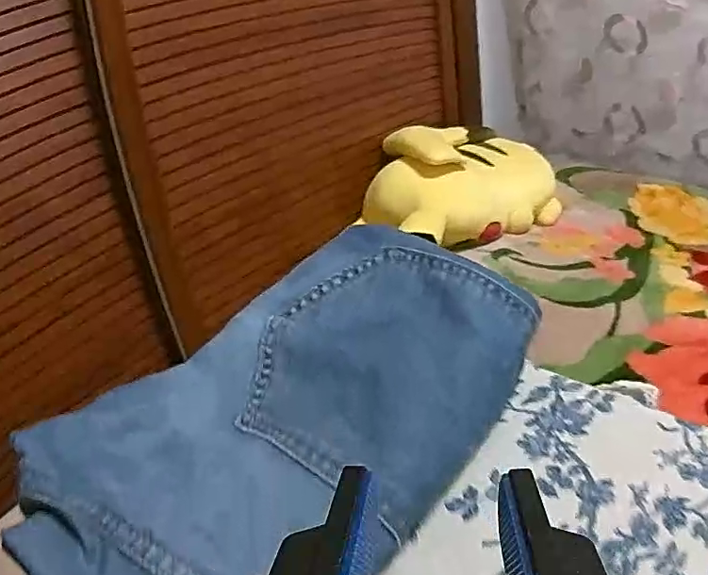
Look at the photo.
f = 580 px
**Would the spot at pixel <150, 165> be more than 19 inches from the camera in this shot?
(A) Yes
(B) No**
A

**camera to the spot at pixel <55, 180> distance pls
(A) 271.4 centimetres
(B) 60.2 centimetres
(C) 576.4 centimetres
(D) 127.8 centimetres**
B

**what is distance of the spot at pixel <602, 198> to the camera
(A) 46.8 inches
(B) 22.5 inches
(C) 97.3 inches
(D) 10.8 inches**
A

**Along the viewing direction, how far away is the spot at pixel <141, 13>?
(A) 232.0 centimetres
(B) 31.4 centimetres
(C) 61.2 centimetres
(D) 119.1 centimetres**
C

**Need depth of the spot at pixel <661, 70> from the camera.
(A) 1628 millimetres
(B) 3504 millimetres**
A

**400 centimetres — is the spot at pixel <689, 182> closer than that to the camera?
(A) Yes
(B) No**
A

